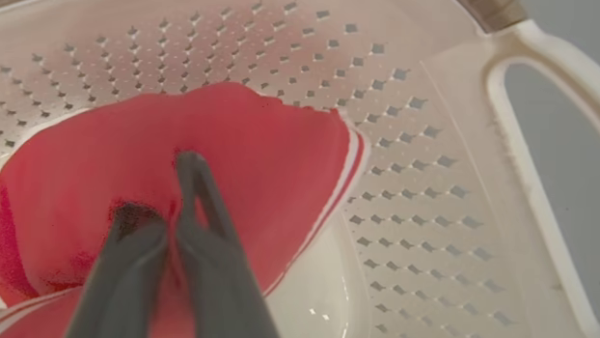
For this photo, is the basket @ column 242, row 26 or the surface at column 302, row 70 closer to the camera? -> The basket @ column 242, row 26
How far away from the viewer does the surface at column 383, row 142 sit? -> 24.4 cm
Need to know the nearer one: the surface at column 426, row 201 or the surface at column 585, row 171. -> The surface at column 426, row 201
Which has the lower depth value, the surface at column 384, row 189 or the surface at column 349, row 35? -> The surface at column 349, row 35
